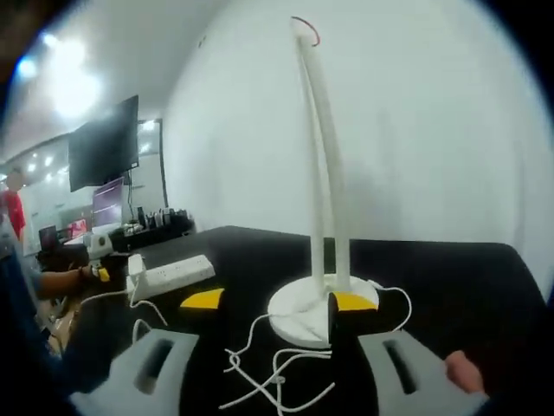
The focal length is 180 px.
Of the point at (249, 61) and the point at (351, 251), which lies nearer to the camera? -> point at (351, 251)
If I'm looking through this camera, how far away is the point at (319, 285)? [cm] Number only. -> 21.2
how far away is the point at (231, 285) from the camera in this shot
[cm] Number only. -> 31.4
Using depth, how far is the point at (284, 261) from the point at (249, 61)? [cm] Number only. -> 84.8
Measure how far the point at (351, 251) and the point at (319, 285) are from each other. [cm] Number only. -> 21.7
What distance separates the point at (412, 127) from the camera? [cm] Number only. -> 30.4
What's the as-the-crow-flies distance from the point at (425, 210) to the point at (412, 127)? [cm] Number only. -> 19.0
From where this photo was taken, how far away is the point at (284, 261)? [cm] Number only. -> 40.6
